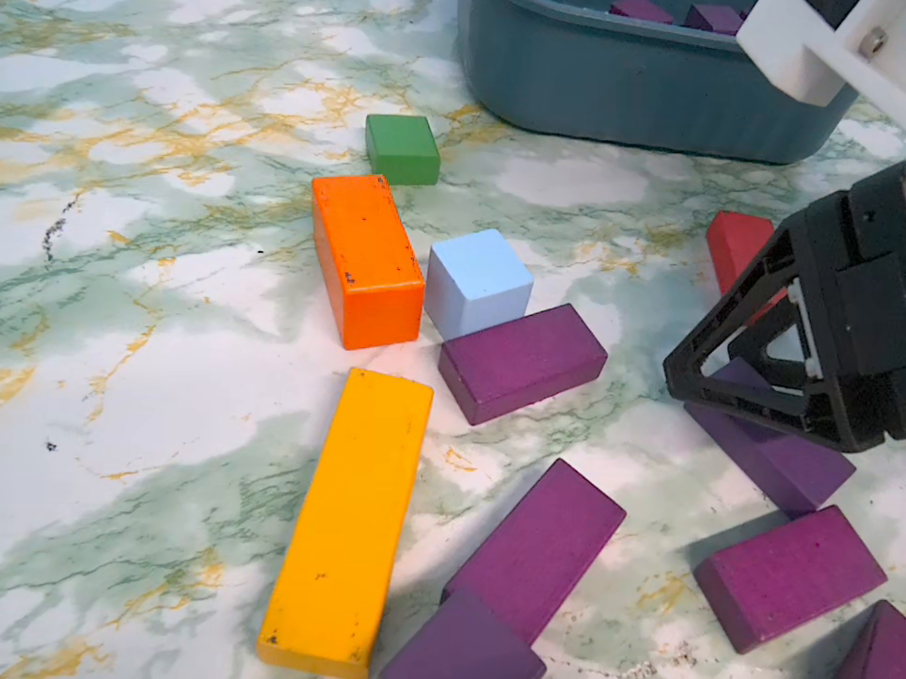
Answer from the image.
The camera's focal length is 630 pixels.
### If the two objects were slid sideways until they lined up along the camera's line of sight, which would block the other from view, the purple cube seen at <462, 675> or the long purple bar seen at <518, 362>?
The purple cube.

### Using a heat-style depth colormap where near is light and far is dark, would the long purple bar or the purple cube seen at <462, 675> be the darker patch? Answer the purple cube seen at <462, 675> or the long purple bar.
The long purple bar.

